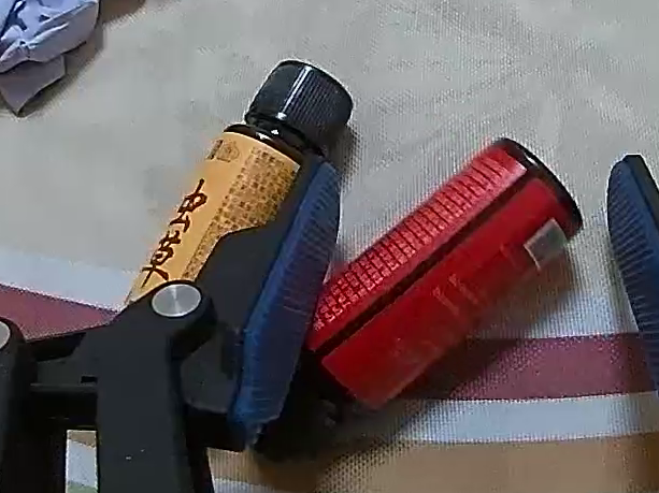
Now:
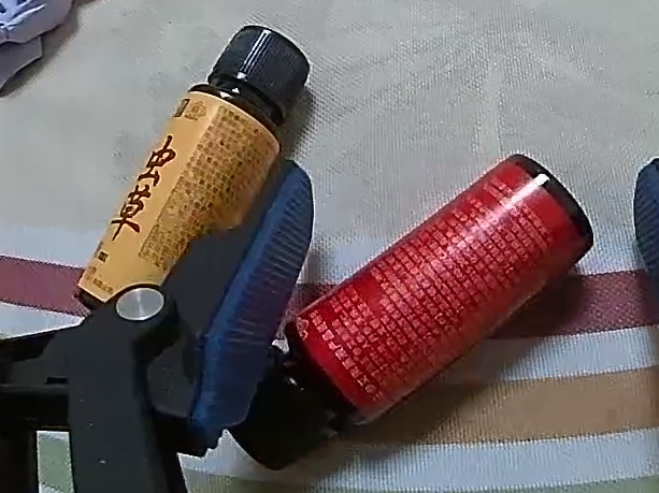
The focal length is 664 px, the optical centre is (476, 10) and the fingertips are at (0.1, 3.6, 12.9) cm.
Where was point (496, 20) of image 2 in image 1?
[548, 59]
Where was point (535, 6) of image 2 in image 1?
[589, 44]
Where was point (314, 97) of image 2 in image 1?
[357, 137]
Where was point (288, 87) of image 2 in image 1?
[330, 127]
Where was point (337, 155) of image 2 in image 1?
[381, 201]
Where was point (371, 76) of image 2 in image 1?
[418, 117]
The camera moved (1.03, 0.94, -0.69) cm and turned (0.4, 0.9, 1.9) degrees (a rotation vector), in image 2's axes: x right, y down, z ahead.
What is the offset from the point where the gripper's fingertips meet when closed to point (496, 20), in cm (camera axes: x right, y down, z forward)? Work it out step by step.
Match in image 1: (548, 59)
Lens distortion: small
With the camera's turn undone = (548, 59) rotated by (-0.4, -0.9, -1.9) degrees = (539, 61)
Shift in x = 539 - 496 = 43 px
Pixels from centre = 539 - 476 = 63 px
Depth = (focal length · move right - pixels from centre · move ahead) / shift = (664 · 1.03 - 63 · (-0.69)) / 43 = (683.92 - (-43.47)) / 43 = 727.39 / 43 = 16.9 cm
Right of the camera = (x - centre x) · depth / focal length = (496 - 476) · 16.9 / 664 = 0.5 cm
Down from the camera = (y - centre y) · depth / focal length = (20 - 10) · 16.9 / 664 = 0.3 cm
From the fingertips = (right, down, depth) - fingertips = (0.5, 0.3, 16.9) - (0.1, 3.6, 12.9) = (0.4, -3.3, 4.0) cm
If I closed now, would that point be between the fingertips? no
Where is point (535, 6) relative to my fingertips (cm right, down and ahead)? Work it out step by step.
Match in image 1: (589, 44)
Lens distortion: small
With the camera's turn undone = (589, 44) rotated by (-0.4, -0.9, -1.9) degrees = (579, 45)
Shift in x = 579 - 535 = 44 px
Pixels from centre = 579 - 476 = 103 px
Depth = (focal length · move right - pixels from centre · move ahead) / shift = (664 · 1.03 - 103 · (-0.69)) / 44 = (683.92 - (-71.07)) / 44 = 754.99 / 44 = 17.2 cm
Right of the camera = (x - centre x) · depth / focal length = (535 - 476) · 17.2 / 664 = 1.5 cm
Down from the camera = (y - centre y) · depth / focal length = (6 - 10) · 17.2 / 664 = -0.1 cm
From the fingertips = (right, down, depth) - fingertips = (1.5, -0.1, 17.2) - (0.1, 3.6, 12.9) = (1.4, -3.7, 4.3) cm
If I closed now, would that point be between the fingertips? no
